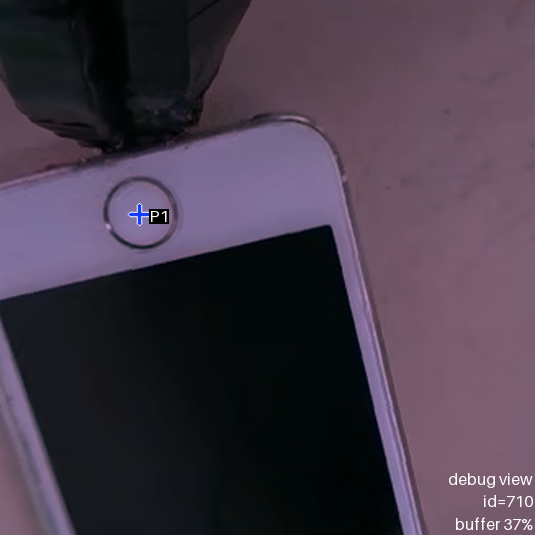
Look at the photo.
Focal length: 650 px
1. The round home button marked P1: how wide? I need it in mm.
11 millimeters
